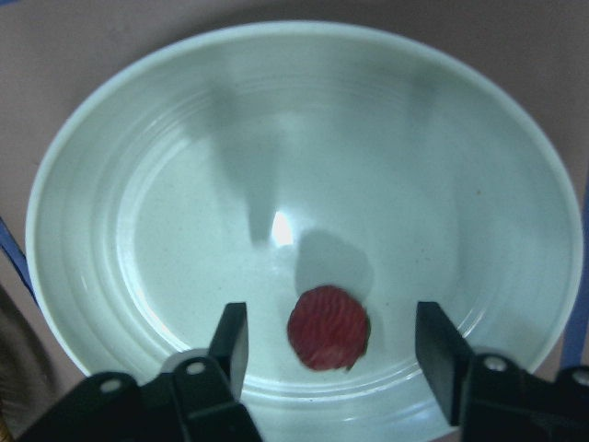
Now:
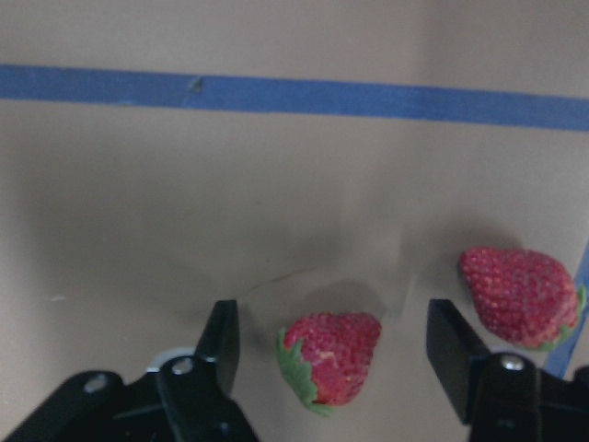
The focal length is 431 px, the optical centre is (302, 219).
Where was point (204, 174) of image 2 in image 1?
out of view
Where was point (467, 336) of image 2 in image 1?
on the gripper
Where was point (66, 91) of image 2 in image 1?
out of view
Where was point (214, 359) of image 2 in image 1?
on the gripper
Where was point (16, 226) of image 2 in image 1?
out of view
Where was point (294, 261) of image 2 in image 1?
out of view
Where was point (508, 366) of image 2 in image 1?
on the gripper
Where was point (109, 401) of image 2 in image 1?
on the gripper
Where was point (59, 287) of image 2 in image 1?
out of view
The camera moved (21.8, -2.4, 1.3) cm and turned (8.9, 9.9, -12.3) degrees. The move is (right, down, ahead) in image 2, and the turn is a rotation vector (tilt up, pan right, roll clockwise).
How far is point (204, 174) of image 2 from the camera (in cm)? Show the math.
Match in image 1: out of view, so can't triangulate
Depth ~ 13.4 cm
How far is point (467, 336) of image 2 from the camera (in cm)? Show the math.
Match in image 1: it moves with the camera, so can't triangulate
Depth ~ 12.2 cm
